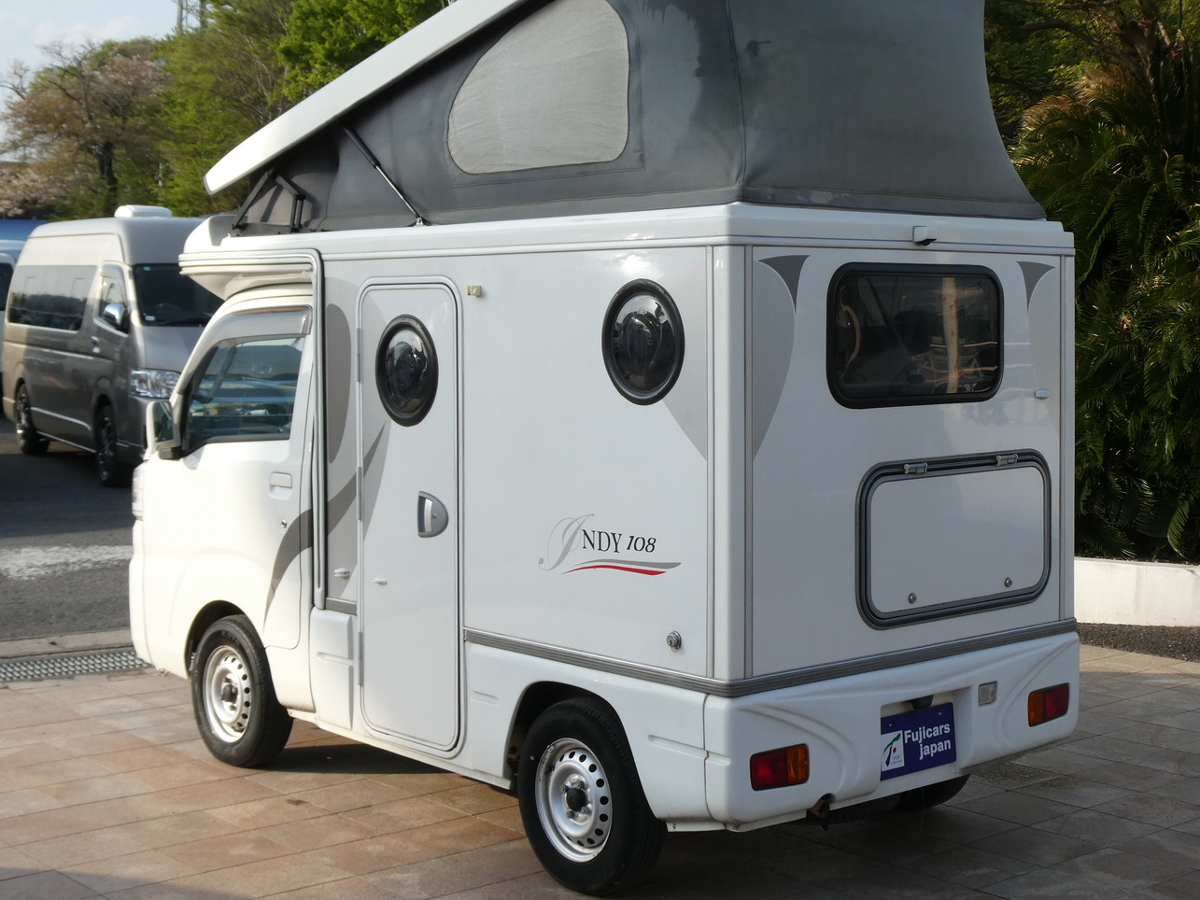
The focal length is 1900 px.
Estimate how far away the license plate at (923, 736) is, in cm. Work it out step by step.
Opposite edges: (950, 702), (881, 778)
True size ≈ 28.2 cm
Apparent size = √((950 - 881)² + (778 - 702)²) = 103 px
Distance = focal length × true size / apparent size = 1900 × 28.2 / 103 = 520.2 cm
